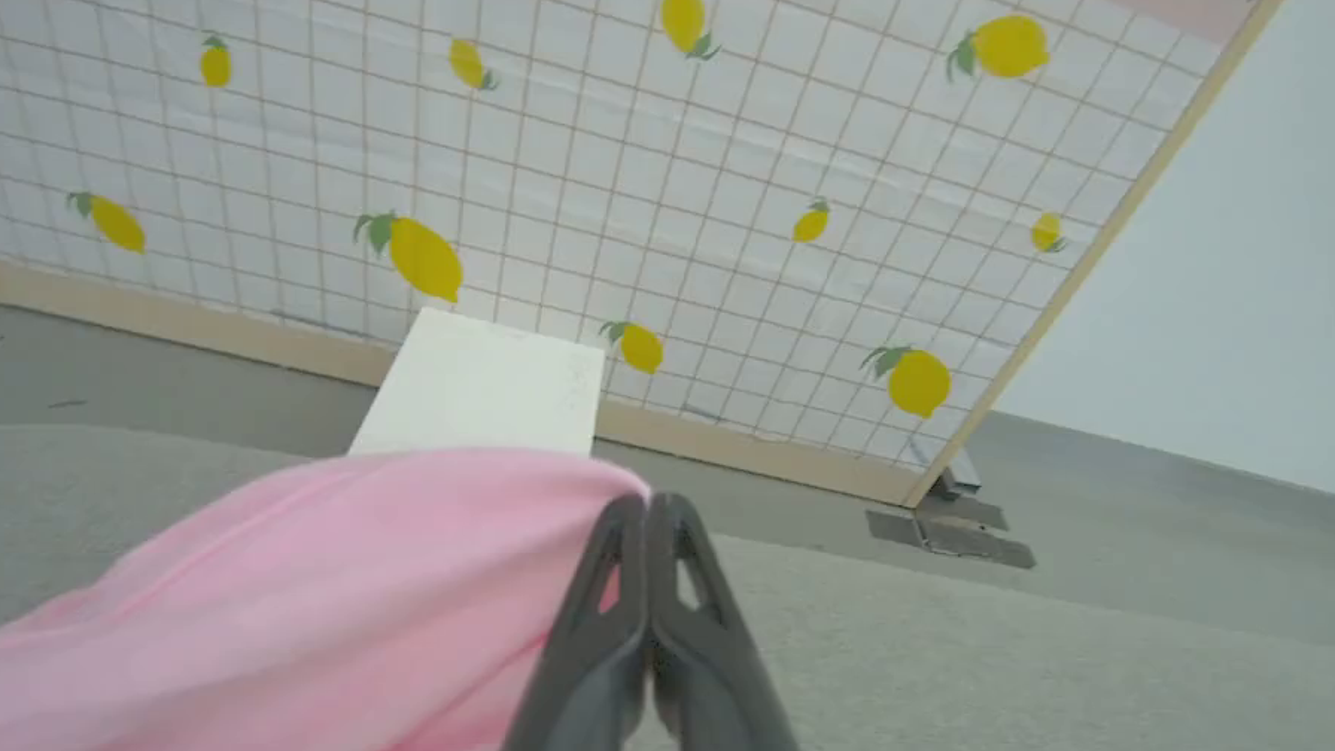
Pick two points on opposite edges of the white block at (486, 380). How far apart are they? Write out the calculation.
Physical size ≈ 22.9 cm
Edge pixels: (385, 380), (601, 380)
Size in the image = 601 - 385 = 216 px
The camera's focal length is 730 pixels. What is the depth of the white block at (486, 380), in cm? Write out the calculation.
Depth = focal length × physical size / size in the image = 730 × 22.9 / 216 = 77.4 cm
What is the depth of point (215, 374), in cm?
86.8
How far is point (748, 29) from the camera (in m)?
0.618
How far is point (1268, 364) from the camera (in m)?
1.027
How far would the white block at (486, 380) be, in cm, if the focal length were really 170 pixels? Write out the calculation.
Depth = focal length × physical size / size in the image = 170 × 22.9 / 216 = 18.0 cm
